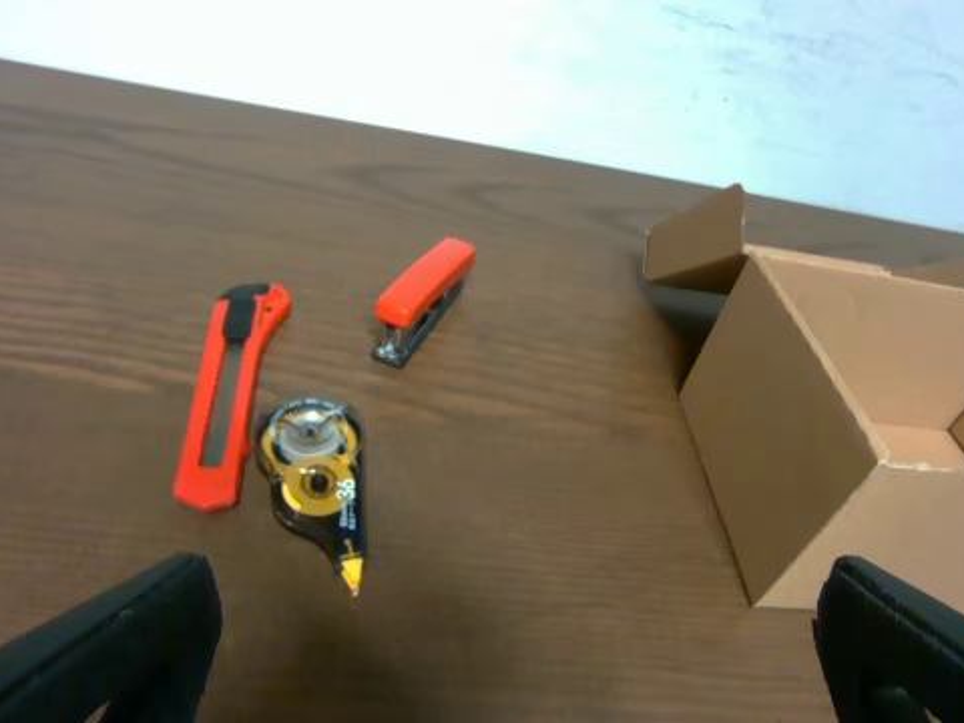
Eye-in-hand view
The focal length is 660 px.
Input: Which sideways error, right or left from the camera's view, does the red cutter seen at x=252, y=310 have when the gripper is the reference?
Output: left
Input: Stitching this image onto the left end of a panorama, would the red cutter sit nearer the stitch line than the far edge?
Output: no
